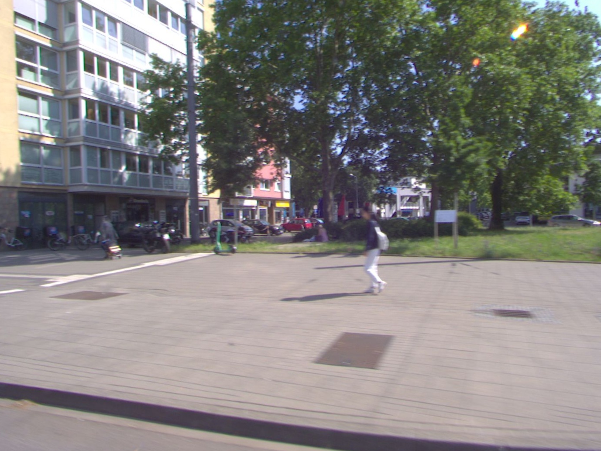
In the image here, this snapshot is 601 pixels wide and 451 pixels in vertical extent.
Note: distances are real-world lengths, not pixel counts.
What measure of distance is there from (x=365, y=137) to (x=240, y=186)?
12524 mm

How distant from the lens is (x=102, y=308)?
23.7ft

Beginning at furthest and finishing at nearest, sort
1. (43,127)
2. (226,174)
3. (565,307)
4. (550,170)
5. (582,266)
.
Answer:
1. (550,170)
2. (43,127)
3. (226,174)
4. (582,266)
5. (565,307)

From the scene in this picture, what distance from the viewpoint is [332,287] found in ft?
29.2

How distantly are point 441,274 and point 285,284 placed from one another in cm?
370

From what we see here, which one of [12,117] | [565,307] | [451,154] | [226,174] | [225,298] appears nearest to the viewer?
[565,307]

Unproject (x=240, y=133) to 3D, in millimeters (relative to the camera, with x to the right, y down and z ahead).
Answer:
(-2575, -3818, 18684)

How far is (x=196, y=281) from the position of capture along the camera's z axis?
33.4ft

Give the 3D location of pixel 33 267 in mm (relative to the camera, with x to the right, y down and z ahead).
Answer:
(-8381, 1265, 13909)

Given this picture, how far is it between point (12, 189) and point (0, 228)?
81.3 inches

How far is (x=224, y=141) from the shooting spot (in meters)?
18.8

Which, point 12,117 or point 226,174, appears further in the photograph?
point 12,117

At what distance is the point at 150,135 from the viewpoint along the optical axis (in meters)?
25.4

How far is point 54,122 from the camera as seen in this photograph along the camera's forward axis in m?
25.9

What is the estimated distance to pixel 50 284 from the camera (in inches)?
415

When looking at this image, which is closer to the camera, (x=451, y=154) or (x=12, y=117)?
(x=451, y=154)

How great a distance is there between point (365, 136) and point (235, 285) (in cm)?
2012

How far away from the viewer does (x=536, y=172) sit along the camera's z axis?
2955 centimetres

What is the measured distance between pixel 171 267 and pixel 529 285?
9354mm

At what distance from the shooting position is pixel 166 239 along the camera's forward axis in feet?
53.7

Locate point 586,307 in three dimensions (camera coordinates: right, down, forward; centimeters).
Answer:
(460, 127, 667)

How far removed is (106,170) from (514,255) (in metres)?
24.1
